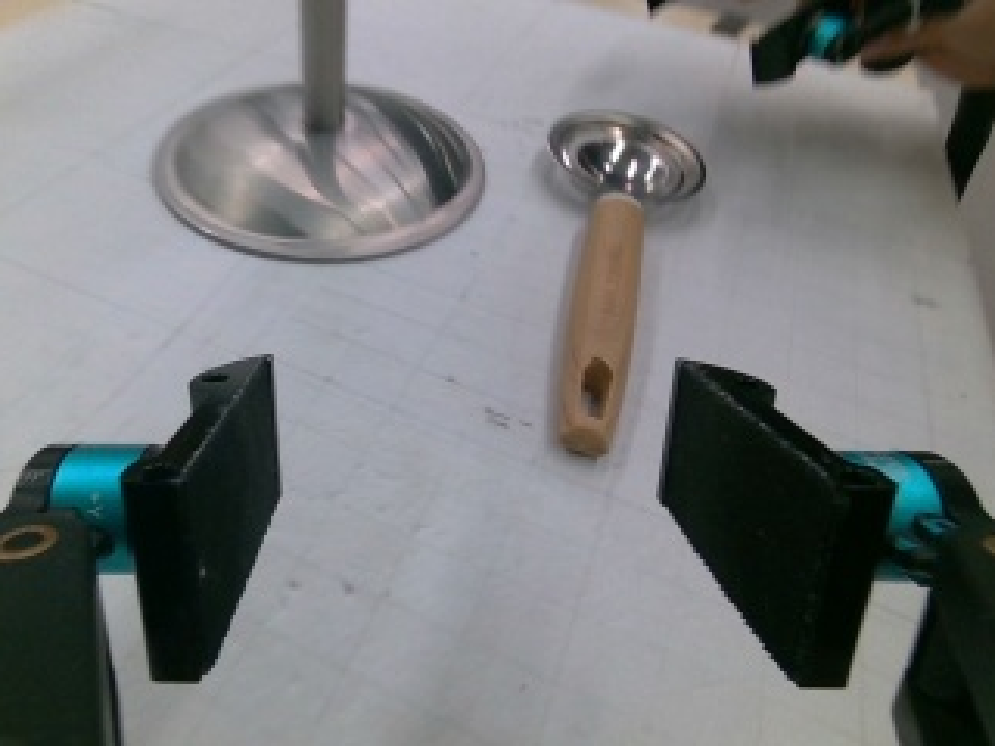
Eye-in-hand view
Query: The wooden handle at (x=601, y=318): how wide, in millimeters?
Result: 21 mm
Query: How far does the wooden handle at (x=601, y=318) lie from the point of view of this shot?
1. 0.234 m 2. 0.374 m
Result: 1
